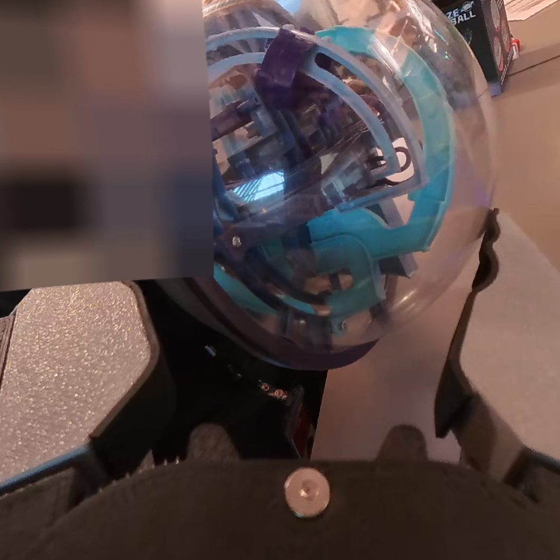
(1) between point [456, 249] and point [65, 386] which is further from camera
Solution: point [456, 249]
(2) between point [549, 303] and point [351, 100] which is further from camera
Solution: point [351, 100]
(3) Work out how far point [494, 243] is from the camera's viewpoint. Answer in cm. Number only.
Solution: 10.3
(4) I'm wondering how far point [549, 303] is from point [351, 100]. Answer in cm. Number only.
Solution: 7.4
